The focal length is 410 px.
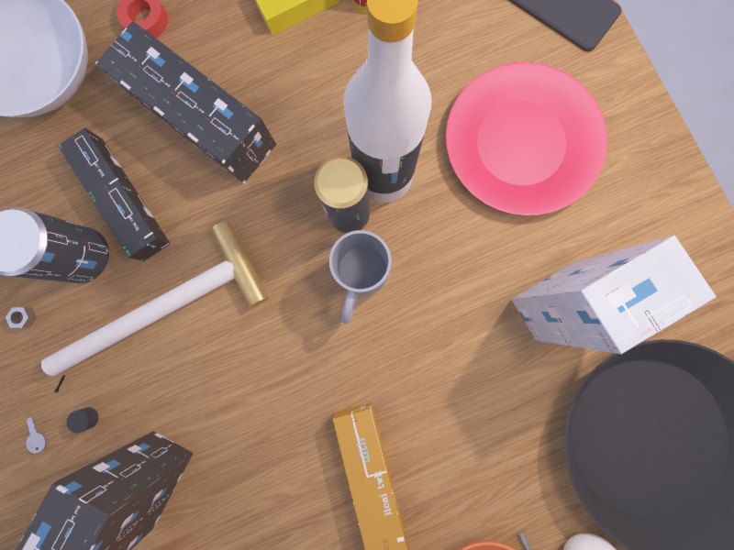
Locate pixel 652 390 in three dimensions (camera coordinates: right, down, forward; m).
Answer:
(0.348, 0.141, 0.501)

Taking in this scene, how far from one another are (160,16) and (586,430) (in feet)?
2.509

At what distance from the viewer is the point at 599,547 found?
446 mm

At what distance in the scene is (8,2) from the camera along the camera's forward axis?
0.536 metres

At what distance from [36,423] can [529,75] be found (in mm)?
771

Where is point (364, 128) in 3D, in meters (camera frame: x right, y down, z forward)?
(-0.002, -0.123, 0.345)

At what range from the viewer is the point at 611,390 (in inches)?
19.79

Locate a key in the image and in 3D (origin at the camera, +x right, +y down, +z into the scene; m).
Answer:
(35, 438), at (-0.415, 0.205, 0.514)

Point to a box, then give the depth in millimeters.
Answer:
[188,101], 478 millimeters

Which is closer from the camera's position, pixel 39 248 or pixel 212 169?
pixel 39 248

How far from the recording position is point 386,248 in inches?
17.23

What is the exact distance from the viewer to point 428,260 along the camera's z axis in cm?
52.8

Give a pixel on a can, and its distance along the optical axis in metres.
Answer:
(343, 193), 0.401 metres

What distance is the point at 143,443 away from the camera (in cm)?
47.8

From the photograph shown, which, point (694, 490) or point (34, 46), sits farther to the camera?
point (34, 46)

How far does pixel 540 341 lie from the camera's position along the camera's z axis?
51.4cm

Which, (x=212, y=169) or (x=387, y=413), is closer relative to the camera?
(x=387, y=413)

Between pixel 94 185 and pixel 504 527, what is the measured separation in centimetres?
65.3

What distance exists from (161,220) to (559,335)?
0.506m

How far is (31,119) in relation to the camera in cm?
56.0
